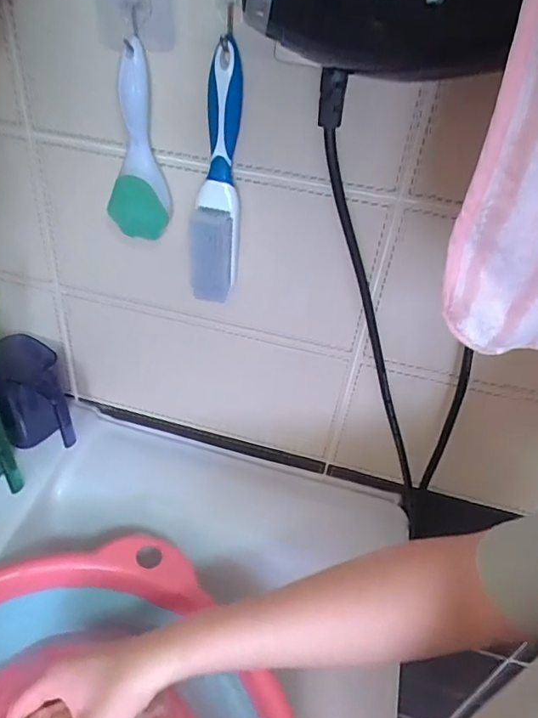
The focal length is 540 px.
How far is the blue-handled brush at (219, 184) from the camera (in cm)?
39.8
